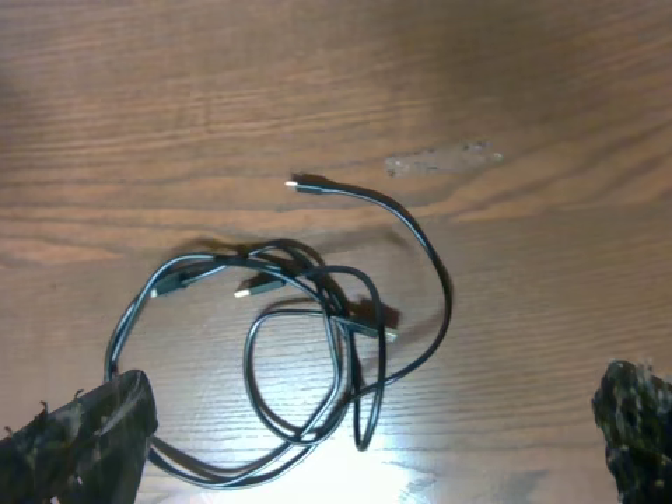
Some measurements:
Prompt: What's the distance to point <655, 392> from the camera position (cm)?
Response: 7.6 cm

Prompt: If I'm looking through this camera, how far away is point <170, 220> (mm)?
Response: 345 mm

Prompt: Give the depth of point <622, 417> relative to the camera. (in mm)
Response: 84 mm

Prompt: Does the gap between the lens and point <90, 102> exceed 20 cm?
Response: Yes

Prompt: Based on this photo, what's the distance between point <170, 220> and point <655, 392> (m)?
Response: 0.326 m

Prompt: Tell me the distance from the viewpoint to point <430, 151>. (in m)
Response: 0.318 m

